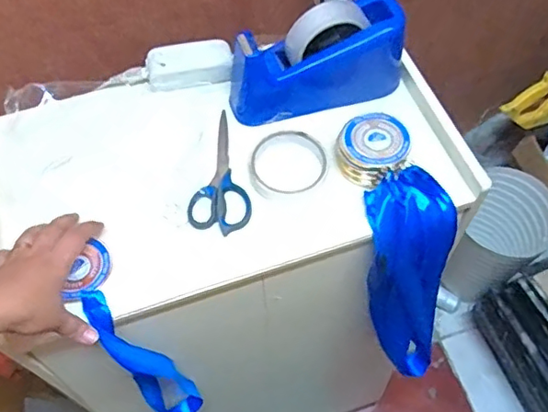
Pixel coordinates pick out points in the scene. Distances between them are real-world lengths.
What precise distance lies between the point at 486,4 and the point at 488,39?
0.361 ft

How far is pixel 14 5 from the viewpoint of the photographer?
777 millimetres

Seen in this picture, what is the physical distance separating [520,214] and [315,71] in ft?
2.583

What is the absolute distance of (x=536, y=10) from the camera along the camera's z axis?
116.0cm

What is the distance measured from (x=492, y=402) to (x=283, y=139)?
0.986 metres

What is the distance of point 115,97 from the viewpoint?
705 millimetres

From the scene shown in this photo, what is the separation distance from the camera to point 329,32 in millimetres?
642

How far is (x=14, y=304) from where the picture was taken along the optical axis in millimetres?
471

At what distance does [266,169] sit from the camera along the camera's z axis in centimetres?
64.5

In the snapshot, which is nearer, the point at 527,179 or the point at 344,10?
the point at 344,10

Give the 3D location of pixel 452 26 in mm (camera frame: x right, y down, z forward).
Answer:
(341, -343, 1089)

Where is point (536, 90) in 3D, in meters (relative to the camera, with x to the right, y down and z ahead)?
(0.550, -0.242, 1.196)

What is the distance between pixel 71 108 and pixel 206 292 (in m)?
0.293

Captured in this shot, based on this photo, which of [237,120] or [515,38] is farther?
[515,38]

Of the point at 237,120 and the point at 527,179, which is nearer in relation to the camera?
the point at 237,120

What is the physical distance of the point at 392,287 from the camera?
670 millimetres

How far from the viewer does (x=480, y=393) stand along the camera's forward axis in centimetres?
133.4

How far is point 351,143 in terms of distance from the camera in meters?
0.626

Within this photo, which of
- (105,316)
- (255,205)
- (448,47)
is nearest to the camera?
(105,316)

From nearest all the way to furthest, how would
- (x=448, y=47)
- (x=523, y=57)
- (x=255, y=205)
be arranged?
(x=255, y=205), (x=448, y=47), (x=523, y=57)

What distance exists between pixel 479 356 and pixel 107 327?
1.051 metres

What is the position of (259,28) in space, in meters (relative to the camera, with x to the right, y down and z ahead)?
(-0.024, -0.297, 0.955)

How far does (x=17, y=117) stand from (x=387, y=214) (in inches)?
17.87
